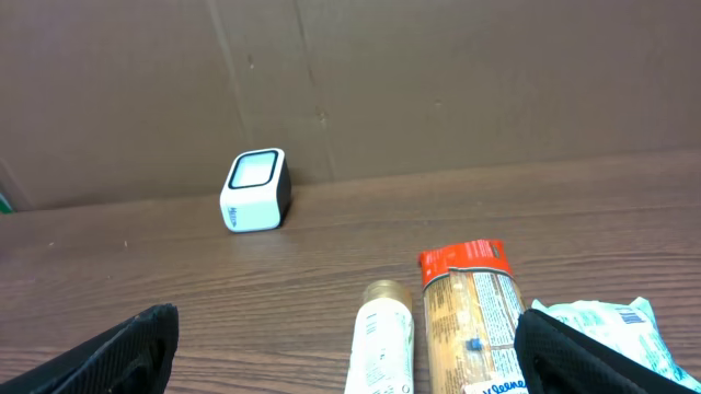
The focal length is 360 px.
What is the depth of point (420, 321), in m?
0.326
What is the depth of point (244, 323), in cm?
36.6
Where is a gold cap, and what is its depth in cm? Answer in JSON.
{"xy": [388, 292], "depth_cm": 29.9}
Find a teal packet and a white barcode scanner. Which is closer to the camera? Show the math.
Teal packet: at (613, 326), depth ≈ 25.4 cm
White barcode scanner: at (255, 188), depth ≈ 52.9 cm
Comparison: 25.4 < 52.9
Closer to the camera: teal packet
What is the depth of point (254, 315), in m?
0.374
